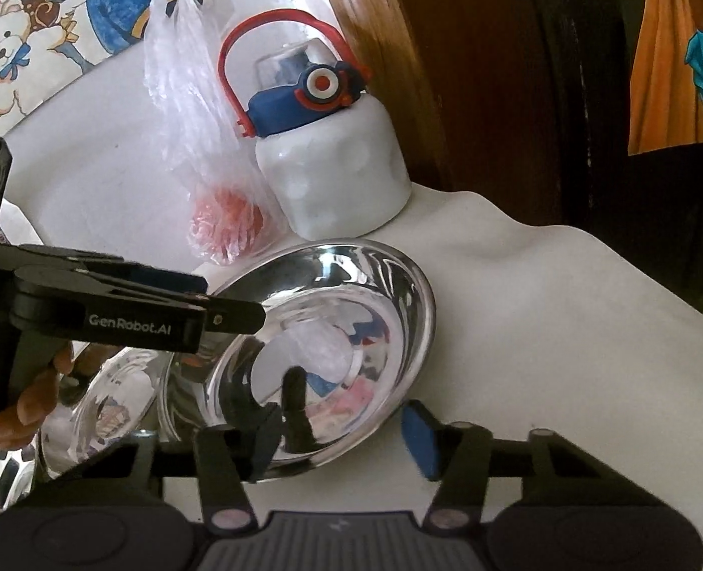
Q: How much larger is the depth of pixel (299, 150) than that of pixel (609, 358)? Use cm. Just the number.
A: 10.4
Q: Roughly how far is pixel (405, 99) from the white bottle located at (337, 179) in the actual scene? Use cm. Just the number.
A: 11.2
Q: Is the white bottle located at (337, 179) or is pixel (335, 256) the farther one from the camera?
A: white bottle located at (337, 179)
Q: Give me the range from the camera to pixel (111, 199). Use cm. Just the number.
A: 29.8
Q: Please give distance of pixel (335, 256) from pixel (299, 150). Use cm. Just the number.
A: 9.4
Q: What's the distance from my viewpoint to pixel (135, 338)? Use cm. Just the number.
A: 12.1
